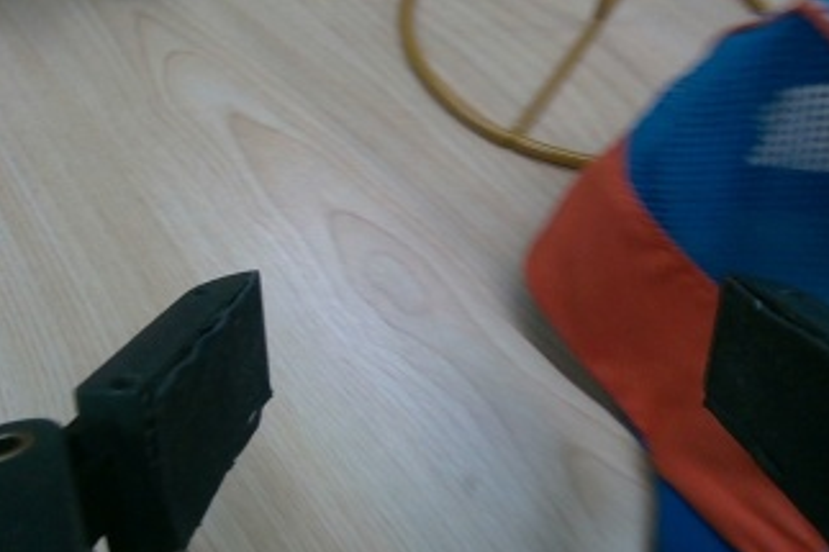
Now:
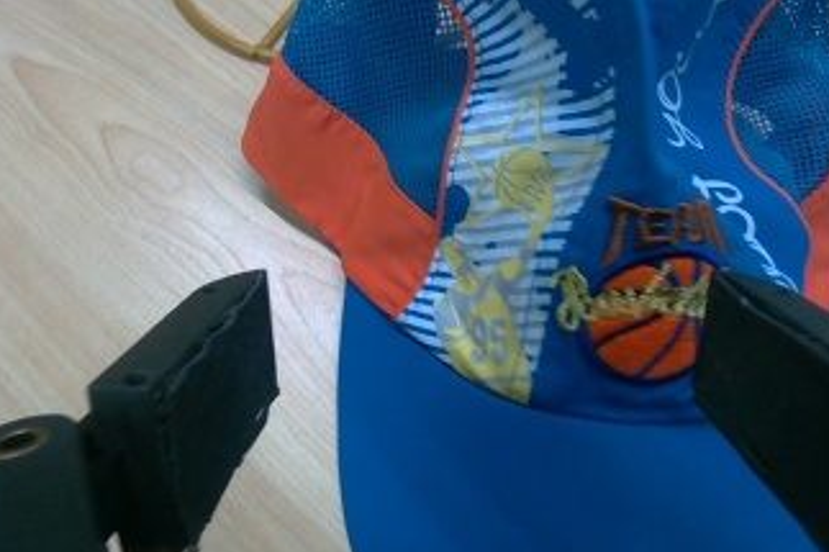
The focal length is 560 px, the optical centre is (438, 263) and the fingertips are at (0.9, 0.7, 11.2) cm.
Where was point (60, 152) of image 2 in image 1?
[281, 239]
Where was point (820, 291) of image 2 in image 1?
out of view
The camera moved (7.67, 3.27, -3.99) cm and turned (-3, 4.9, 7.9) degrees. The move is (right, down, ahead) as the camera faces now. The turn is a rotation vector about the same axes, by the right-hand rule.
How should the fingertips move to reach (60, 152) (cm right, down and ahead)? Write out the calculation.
Same point in image 1: (281, 239)
Lens distortion: small
Without the rotation = (281, 239) rotated by (3, -4.9, -7.9) degrees = (224, 234)
Shift in x = 224 - 60 = 164 px
Pixels from centre = 224 - 438 = -214 px
Depth = (focal length * move right - pixels from centre * move ahead) / shift = (560 * 7.67 - (-214) * (-3.99)) / 164 = (4295.2 - 853.86) / 164 = 3441.34 / 164 = 21.0 cm
Right of the camera = (x - centre x) * depth / focal length = (60 - 438) * 21.0 / 560 = -14.2 cm
Down from the camera = (y - centre y) * depth / focal length = (152 - 263) * 21.0 / 560 = -4.2 cm
Offset = (right, down, depth) - fingertips = (-14.2, -4.2, 21.0) - (0.9, 0.7, 11.2) = (-15.1, -4.9, 9.8) cm
Would the fingertips close on that exact spot? no
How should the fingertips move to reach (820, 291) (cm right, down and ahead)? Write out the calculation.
Same point in image 1: out of view, so can't triangulate
Estimated depth ≈ 18.0 cm
Right of the camera = (x - centre x) * depth / focal length = (820 - 438) * 18.0 / 560 = 12.3 cm
Down from the camera = (y - centre y) * depth / focal length = (291 - 263) * 18.0 / 560 = 0.9 cm
Offset = (right, down, depth) - fingertips = (12.3, 0.9, 18.0) - (0.9, 0.7, 11.2) = (11.4, 0.2, 6.8) cm
Would the fingertips close on that exact spot? no
